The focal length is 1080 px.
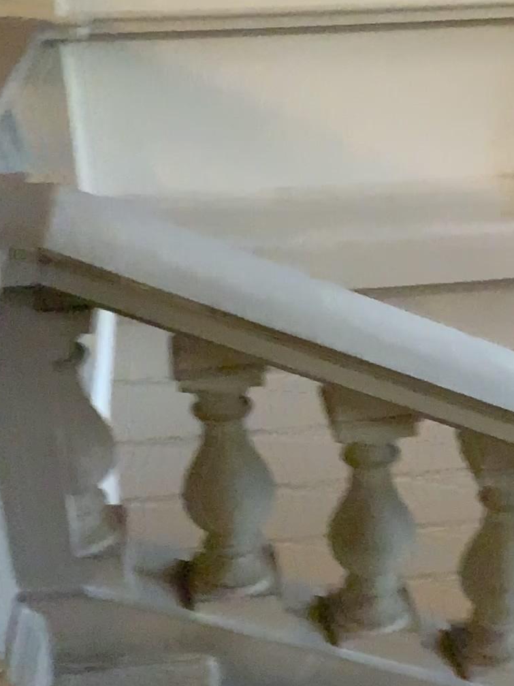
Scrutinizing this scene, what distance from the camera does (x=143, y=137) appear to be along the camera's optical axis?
4483mm

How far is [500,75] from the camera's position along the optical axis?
4509 mm

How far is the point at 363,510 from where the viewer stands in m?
2.16

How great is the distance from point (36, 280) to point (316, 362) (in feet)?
1.64

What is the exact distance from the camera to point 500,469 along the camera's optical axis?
2.16 meters

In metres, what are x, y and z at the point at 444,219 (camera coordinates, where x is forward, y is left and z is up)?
(4.61, -0.80, 0.53)

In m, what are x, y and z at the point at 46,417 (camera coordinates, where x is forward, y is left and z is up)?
(2.01, 0.38, -0.14)

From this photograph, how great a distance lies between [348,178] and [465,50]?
707 mm

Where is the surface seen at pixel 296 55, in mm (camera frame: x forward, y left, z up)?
(4416, -163, 1157)

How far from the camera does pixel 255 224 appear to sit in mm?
4551

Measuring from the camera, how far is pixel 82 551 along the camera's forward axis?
6.83 feet

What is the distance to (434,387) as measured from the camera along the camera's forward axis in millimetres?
1958

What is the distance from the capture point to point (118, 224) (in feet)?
6.13

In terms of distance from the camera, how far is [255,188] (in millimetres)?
4576

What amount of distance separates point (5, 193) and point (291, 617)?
1015 mm
